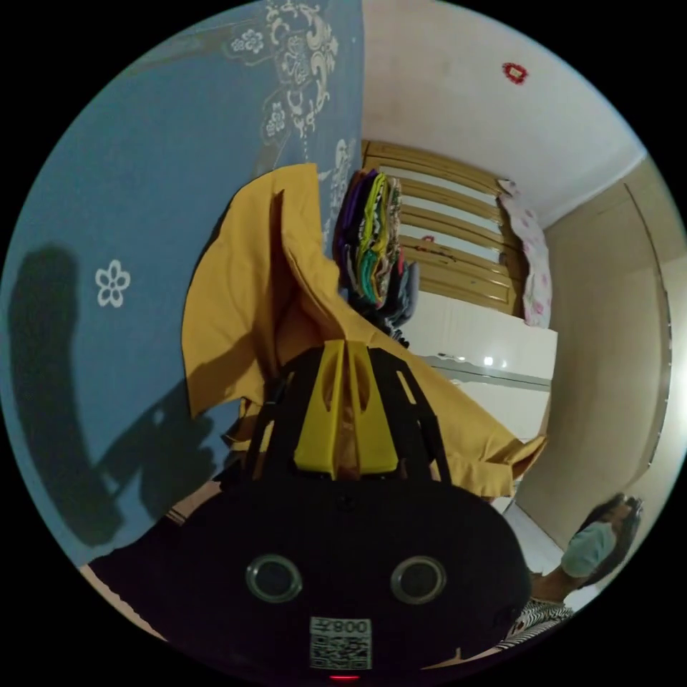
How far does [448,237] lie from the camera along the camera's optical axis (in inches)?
67.15

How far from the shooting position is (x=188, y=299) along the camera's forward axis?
126 mm

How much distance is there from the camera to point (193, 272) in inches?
5.01

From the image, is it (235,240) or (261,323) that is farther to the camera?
(261,323)

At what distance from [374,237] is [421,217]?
1.652m

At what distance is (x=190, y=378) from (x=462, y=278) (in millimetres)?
2109

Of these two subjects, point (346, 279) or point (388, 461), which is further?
point (346, 279)

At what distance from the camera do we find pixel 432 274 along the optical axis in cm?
169.4

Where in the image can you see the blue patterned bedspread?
[108, 179]

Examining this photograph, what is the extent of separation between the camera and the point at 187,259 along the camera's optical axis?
116mm

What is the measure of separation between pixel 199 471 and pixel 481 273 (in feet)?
7.616

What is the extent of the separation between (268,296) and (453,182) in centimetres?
278.6

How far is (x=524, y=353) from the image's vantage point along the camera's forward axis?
1539 mm

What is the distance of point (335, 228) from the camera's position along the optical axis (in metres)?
0.586

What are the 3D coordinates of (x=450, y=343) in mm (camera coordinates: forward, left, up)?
(1609, -897, 65)

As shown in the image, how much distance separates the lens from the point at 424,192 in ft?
5.655

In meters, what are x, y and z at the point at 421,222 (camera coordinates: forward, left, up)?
(1.728, -0.758, 1.304)

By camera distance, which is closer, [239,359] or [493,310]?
[239,359]
